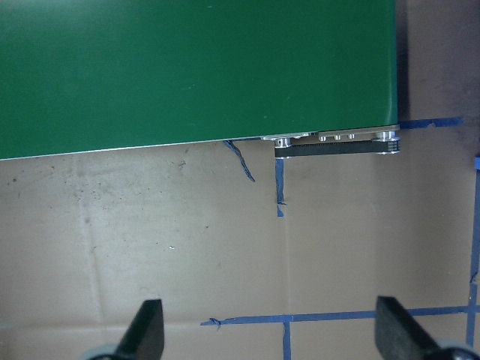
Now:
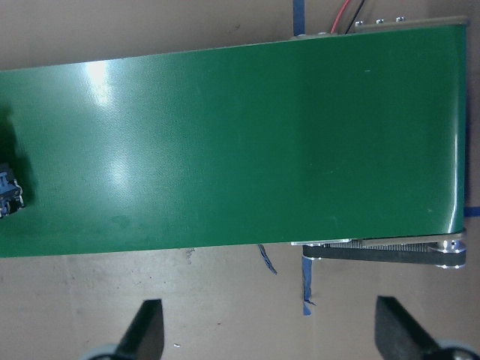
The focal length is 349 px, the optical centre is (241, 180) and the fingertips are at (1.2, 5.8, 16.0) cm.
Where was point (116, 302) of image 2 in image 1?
[119, 211]
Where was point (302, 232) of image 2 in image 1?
[272, 127]
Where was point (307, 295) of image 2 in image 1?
[280, 198]
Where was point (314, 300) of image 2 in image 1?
[286, 202]
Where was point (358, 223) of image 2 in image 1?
[316, 117]
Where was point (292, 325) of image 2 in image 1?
[268, 226]
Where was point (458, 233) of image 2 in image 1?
[394, 125]
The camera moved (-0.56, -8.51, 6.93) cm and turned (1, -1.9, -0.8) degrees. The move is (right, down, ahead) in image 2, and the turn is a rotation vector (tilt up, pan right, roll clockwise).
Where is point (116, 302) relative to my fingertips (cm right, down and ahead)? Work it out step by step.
In image 1: (119, 211)
Lens distortion: small
Without the rotation = (119, 211) rotated by (-1, 1.9, 0.8) degrees = (131, 215)
Disparity in y = 215 - 302 = -87 px
Pixels from centre = 215 - 180 = 35 px
Depth = (focal length * move down - pixels from centre * move ahead) / disparity = (349 * (-8.51) - 35 * 6.93) / (-87) = (-2969.99 - 242.55) / (-87) = -3212.54 / (-87) = 36.9 cm
Right of the camera = (x - centre x) * depth / focal length = (116 - 241) * 36.9 / 349 = -13.2 cm
Down from the camera = (y - centre y) * depth / focal length = (302 - 180) * 36.9 / 349 = 12.9 cm
Offset = (right, down, depth) - fingertips = (-13.2, 12.9, 36.9) - (1.2, 5.8, 16.0) = (-14.4, 7.1, 20.9) cm
Would the fingertips close on that exact spot? no
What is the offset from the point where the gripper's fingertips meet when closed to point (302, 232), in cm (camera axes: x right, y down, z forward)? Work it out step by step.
In image 1: (272, 127)
Lens distortion: small
Without the rotation = (272, 127) rotated by (-1, 1.9, 0.8) degrees = (284, 134)
Disparity in y = 134 - 232 = -98 px
Pixels from centre = 134 - 180 = -46 px
Depth = (focal length * move down - pixels from centre * move ahead) / disparity = (349 * (-8.51) - (-46) * 6.93) / (-98) = (-2969.99 - (-318.78)) / (-98) = -2651.21 / (-98) = 27.1 cm
Right of the camera = (x - centre x) * depth / focal length = (302 - 241) * 27.1 / 349 = 4.7 cm
Down from the camera = (y - centre y) * depth / focal length = (232 - 180) * 27.1 / 349 = 4.0 cm
Offset = (right, down, depth) - fingertips = (4.7, 4.0, 27.1) - (1.2, 5.8, 16.0) = (3.5, -1.8, 11.1) cm
Would the fingertips close on that exact spot? no
